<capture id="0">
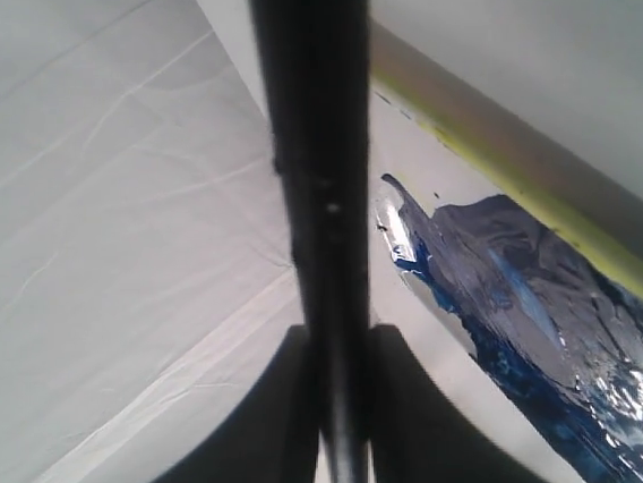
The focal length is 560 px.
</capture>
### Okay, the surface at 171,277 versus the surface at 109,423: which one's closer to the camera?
The surface at 171,277

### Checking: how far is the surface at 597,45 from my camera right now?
Roughly 9.4 cm

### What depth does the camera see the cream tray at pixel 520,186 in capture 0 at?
Roughly 12.8 cm

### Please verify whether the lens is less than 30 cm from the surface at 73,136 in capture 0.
No

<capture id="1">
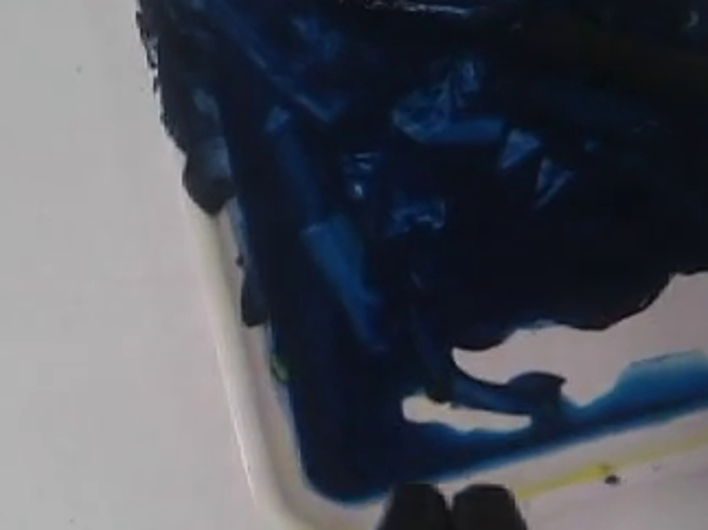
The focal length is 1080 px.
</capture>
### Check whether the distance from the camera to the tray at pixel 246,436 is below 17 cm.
No

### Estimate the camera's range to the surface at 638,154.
Roughly 33.3 cm

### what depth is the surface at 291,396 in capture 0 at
Roughly 8.8 cm

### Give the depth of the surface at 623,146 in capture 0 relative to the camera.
Roughly 10.5 cm

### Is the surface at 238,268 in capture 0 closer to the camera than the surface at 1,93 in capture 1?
No

